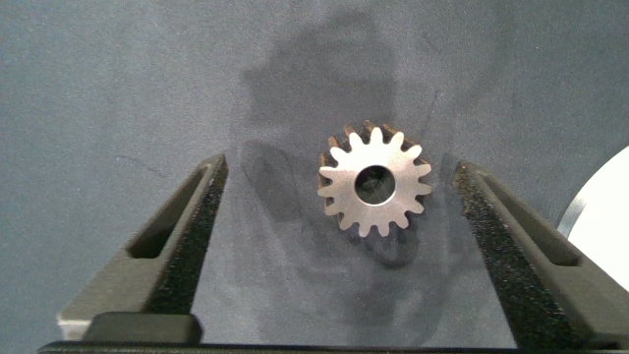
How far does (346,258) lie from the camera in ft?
0.503

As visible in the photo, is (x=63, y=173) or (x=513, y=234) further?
(x=63, y=173)

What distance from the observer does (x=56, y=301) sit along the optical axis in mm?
160

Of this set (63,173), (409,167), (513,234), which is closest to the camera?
(513,234)

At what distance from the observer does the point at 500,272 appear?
0.094 meters

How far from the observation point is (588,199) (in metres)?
0.140

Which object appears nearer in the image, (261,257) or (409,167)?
(409,167)

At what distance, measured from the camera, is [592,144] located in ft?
0.454

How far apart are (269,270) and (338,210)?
2.21 inches

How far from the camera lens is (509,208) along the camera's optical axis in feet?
0.321

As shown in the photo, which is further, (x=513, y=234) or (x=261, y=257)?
(x=261, y=257)

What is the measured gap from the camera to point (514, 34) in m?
0.127

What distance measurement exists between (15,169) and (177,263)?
0.122m

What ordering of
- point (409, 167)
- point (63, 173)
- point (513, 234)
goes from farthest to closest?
point (63, 173), point (409, 167), point (513, 234)

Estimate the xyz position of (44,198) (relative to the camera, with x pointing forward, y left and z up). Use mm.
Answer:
(145, 124, -10)

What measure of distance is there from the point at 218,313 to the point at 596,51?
0.206m

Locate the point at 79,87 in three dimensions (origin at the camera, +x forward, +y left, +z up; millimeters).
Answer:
(133, 99, 38)

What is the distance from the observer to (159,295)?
6.9 centimetres

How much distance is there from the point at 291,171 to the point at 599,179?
13.6cm

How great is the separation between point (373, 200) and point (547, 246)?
0.058 metres

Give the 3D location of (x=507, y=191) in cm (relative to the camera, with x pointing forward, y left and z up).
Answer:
(10.2, -6.2, -0.5)

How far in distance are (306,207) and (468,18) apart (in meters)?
0.103

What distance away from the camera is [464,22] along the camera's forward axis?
0.126 meters
